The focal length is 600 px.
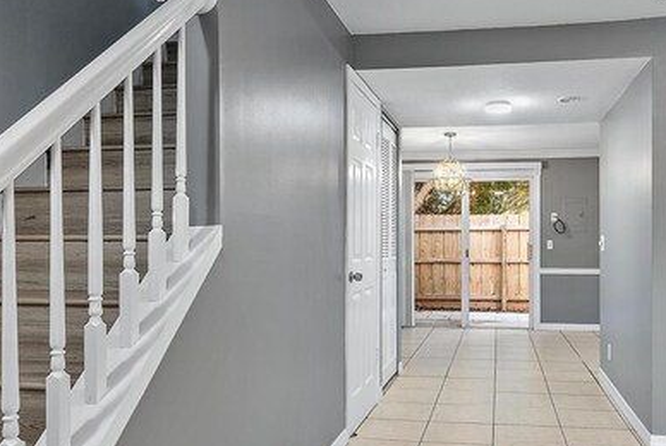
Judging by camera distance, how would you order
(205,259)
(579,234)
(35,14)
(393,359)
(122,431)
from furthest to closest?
(579,234)
(393,359)
(35,14)
(205,259)
(122,431)

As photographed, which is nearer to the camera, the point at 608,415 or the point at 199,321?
the point at 199,321

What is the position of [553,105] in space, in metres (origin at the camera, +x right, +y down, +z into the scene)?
(1.69, -0.90, 4.48)

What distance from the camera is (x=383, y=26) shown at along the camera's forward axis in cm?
355

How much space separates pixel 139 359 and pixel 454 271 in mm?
8232

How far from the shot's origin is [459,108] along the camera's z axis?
185 inches

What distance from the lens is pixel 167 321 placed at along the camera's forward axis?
5.28 feet

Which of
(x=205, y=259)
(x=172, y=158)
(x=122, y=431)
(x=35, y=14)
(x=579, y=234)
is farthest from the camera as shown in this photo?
(x=579, y=234)

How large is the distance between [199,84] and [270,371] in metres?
1.10

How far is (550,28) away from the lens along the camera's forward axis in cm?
341

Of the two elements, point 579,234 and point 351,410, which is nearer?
point 351,410

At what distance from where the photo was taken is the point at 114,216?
2092 mm

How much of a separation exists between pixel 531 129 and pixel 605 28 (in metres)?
3.01

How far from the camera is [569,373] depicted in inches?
197

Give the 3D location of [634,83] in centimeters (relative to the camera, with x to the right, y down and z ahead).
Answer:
(189, -88, 363)

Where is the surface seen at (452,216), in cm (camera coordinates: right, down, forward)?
(189, -9, 930)

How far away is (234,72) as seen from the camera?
2.06 meters

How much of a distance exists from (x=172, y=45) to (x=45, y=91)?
553 millimetres

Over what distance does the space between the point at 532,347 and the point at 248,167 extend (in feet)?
16.7

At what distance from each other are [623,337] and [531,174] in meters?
4.25

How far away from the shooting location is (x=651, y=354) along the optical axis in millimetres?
3150

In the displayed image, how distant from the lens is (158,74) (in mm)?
1762

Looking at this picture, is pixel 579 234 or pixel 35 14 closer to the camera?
pixel 35 14
